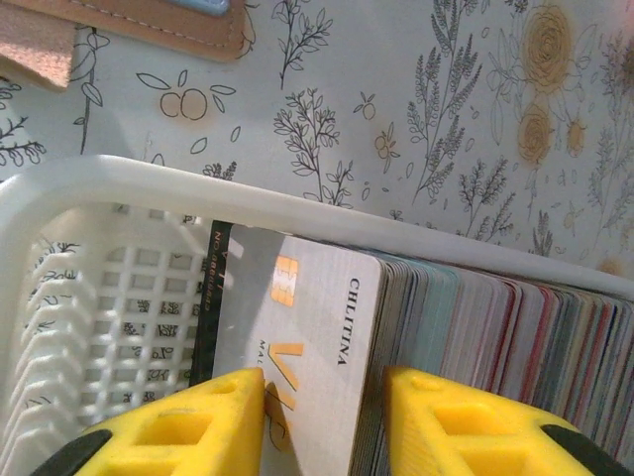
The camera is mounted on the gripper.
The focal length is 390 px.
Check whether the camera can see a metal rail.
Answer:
Nope
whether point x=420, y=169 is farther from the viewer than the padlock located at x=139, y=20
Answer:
The camera can't see the padlock from here.
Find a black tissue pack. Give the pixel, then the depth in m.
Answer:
No black tissue pack in view, so I can't say.
